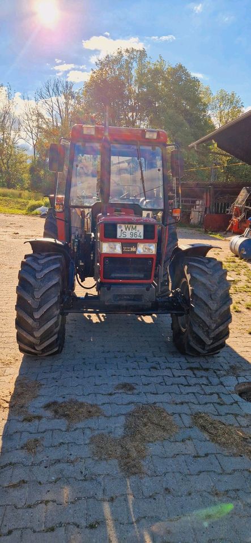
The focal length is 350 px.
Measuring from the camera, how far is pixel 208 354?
3.84 meters

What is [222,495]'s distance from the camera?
7.29ft

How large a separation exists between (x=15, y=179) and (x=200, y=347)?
42.5 metres

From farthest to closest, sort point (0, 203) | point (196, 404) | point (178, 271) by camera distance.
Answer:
point (0, 203) → point (178, 271) → point (196, 404)

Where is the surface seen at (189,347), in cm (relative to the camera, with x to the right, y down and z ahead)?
(69, 82, 382)

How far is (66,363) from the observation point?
382 cm

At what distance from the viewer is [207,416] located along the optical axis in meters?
3.00

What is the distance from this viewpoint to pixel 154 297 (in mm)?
3785

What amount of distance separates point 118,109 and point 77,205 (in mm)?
29904

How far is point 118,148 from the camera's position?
4.39m

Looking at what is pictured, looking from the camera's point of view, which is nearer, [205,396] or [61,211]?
[205,396]

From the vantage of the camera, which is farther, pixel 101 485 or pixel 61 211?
pixel 61 211

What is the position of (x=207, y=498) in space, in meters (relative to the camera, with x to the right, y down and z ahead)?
(0.51, 1.41, 2.20)

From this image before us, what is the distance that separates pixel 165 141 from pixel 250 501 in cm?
387

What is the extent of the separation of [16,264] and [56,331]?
5.50 metres

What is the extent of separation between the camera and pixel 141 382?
3.49 m

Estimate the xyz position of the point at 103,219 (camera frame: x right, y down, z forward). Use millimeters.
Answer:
(-217, -528, 3564)

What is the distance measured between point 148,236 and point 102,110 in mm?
29744

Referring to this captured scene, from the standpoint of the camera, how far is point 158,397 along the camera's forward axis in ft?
10.7

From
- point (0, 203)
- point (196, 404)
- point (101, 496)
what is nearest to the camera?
point (101, 496)

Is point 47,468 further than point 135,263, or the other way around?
point 135,263

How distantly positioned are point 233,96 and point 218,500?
1947 inches

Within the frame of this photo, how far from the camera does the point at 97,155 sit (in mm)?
4535
